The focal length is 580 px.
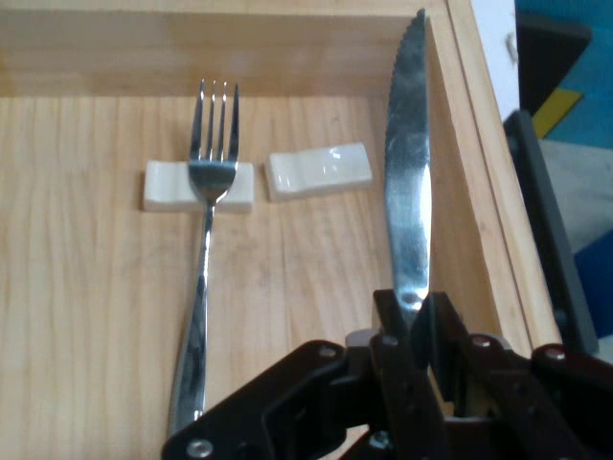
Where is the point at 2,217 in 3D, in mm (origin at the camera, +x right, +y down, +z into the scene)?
(-200, -8, 383)

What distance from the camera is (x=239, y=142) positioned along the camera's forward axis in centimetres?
43.3

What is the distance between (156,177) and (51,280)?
0.306 feet

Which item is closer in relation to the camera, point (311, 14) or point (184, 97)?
point (311, 14)

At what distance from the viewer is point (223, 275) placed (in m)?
0.389

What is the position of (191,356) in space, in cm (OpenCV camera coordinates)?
(-7.2, 8.0, 36.2)

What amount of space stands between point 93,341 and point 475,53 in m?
0.306

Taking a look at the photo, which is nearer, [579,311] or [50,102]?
[579,311]

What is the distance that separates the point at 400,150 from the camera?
0.179 m

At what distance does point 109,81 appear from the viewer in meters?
0.416

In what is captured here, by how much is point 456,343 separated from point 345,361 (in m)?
0.029

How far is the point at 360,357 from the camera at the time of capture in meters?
0.142

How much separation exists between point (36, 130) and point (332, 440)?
0.358m

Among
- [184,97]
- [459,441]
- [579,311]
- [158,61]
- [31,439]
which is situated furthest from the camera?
[184,97]

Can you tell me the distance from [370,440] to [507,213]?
0.849ft

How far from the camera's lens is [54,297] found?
1.208 feet

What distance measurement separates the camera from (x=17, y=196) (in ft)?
1.280

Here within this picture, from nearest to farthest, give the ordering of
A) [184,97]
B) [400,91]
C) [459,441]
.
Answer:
[459,441] < [400,91] < [184,97]

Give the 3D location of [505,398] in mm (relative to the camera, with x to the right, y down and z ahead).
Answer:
(37, 31, 109)

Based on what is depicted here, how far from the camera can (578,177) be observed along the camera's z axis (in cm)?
121.5

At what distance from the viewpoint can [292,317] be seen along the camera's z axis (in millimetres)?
386

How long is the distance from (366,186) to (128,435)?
0.755 feet

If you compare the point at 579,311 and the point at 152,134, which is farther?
the point at 152,134
